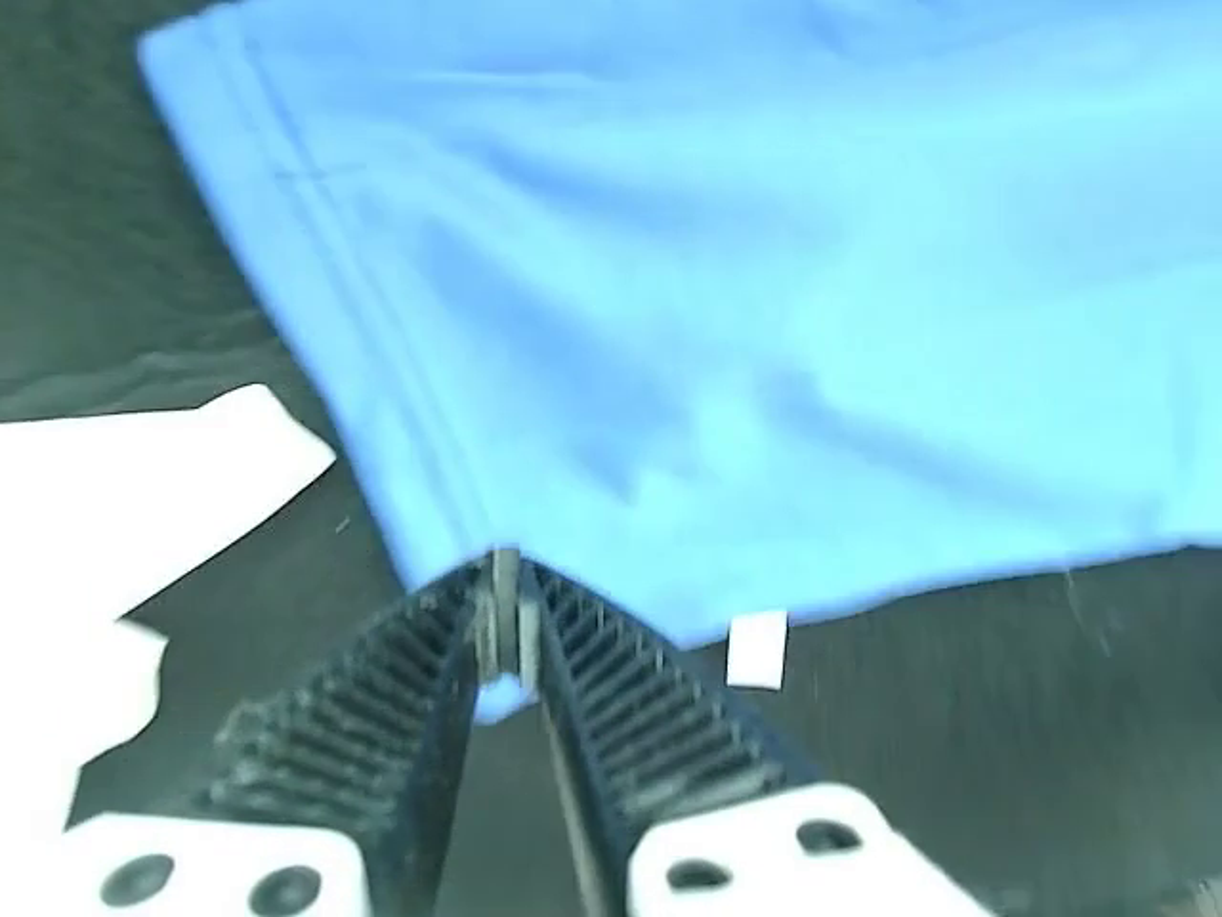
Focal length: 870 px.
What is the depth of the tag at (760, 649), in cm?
20.6
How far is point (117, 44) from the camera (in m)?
0.175
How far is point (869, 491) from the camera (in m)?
0.210
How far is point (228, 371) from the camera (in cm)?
19.4
